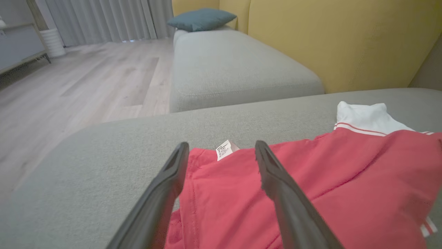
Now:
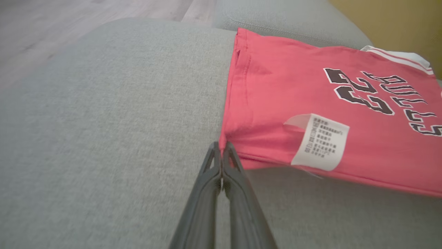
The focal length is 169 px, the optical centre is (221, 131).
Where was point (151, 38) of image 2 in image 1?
[98, 157]
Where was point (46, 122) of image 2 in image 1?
out of view
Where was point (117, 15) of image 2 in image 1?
[86, 103]
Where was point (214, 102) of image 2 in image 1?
hidden
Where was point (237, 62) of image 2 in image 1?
hidden
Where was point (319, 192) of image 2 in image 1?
out of view
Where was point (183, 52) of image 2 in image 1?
[128, 167]
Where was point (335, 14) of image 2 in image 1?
[274, 57]
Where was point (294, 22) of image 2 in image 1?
[238, 80]
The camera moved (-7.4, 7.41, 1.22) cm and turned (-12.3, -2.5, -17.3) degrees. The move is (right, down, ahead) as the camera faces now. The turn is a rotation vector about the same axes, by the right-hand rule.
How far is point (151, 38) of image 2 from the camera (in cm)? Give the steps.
Same point in image 1: (98, 157)
Lens distortion: small
Corrected for the turn = (98, 157) rotated by (12.3, 2.5, 17.3) degrees = (111, 85)
Parallax in y = 85 - 38 = 47 px
Pixels from centre = 85 - 131 = -46 px
Depth = (focal length * move down - pixels from centre * move ahead) / parallax = (169 * 7.41 - (-46) * 1.22) / 47 = (1252.29 - (-56.12)) / 47 = 1308.41 / 47 = 27.8 cm
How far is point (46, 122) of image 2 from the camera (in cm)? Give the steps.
Same point in image 1: out of view, so can't triangulate
Depth ~ 15.2 cm
